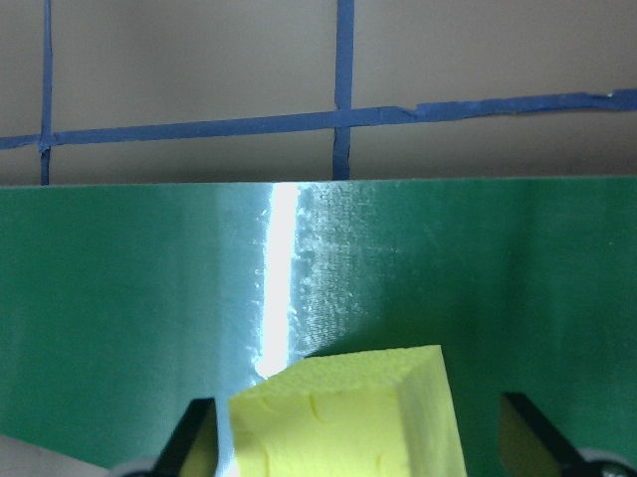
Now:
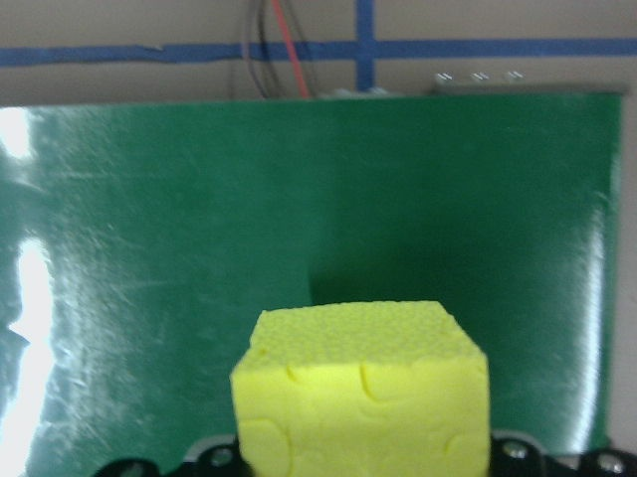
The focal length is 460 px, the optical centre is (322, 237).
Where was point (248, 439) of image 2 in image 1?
moved
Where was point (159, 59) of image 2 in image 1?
[607, 107]
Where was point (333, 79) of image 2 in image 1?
out of view
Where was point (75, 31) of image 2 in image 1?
[509, 82]
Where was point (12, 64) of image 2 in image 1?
[439, 118]
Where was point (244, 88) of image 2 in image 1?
out of view
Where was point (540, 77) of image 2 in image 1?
out of view
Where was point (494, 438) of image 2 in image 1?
on the gripper
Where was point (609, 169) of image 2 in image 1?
out of view
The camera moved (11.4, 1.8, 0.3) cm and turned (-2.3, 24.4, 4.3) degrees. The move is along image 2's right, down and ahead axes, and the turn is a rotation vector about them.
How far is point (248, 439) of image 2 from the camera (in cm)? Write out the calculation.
Same point in image 1: it moved, so can't triangulate
Depth by eye ~ 10.8 cm
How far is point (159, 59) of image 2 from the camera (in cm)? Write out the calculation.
Same point in image 1: (607, 107)
Lens distortion: small
With the camera's turn undone = (607, 107) rotated by (2.3, -24.4, -4.3) degrees = (374, 95)
Parallax in x = 374 - 159 = 215 px
Pixels from centre = 374 - 322 = 52 px
Depth = (focal length * move right - pixels from centre * move ahead) / parallax = (460 * 11.4 - 52 * 0.3) / 215 = (5244 - 15.6) / 215 = 5228.4 / 215 = 24.3 cm
